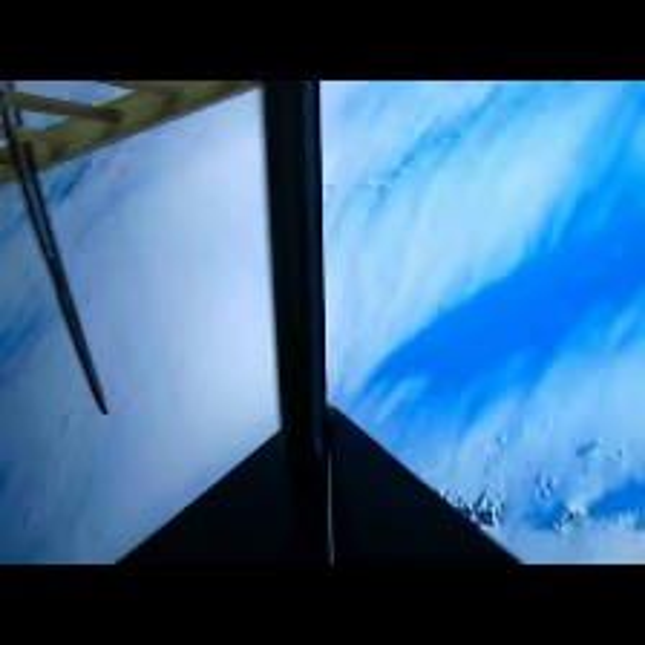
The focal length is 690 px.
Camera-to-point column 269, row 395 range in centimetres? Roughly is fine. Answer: About 42 cm.
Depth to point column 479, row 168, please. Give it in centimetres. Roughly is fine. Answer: About 35 cm.
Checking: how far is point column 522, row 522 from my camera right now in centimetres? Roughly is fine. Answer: About 37 cm.
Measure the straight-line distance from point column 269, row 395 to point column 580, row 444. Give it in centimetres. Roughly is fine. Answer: About 17 cm.
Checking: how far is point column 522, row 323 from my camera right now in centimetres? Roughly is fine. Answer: About 36 cm.
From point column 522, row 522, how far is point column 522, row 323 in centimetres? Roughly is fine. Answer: About 11 cm.
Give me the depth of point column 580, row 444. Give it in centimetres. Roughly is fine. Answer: About 35 cm.
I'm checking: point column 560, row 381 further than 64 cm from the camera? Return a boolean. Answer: False
